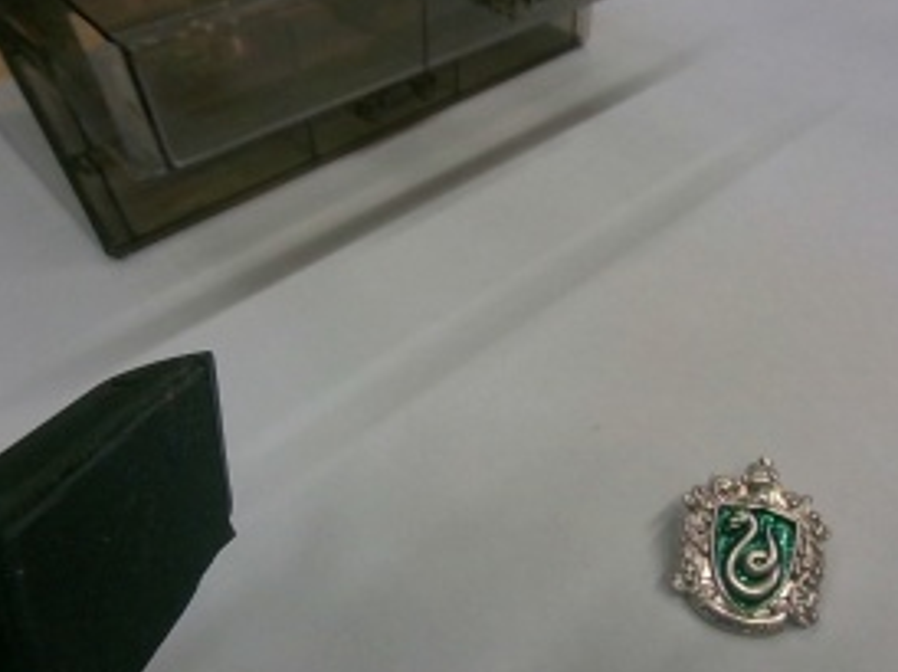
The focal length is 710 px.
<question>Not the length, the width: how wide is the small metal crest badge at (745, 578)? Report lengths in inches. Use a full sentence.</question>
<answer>The true width of the small metal crest badge at (745, 578) is 1.3 in.</answer>
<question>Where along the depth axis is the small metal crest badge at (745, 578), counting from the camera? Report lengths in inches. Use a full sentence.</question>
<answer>The range from the camera to the small metal crest badge at (745, 578) is 6.4 in.</answer>
